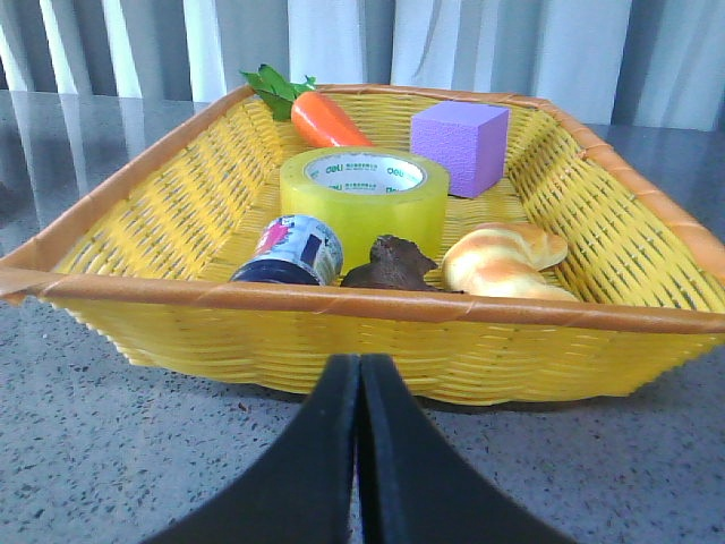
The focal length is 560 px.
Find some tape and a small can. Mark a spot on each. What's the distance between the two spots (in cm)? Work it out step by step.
Tape: at (315, 189), depth ~ 34.0 cm
Small can: at (298, 249), depth ~ 26.6 cm
Offset across the image ~ 3.8 cm
Depth offset = 34.0 - 26.6 = 7.4 cm
Straight-line distance = sqrt(offset across the image**2 + depth offset**2) = sqrt(3.8**2 + 7.4**2) = 8.3 cm
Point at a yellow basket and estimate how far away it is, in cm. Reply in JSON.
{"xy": [139, 260], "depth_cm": 28.2}
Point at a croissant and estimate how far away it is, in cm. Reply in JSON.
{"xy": [496, 261], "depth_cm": 27.0}
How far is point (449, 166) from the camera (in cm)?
45.0
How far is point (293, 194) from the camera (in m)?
0.344
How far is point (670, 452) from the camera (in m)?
0.241
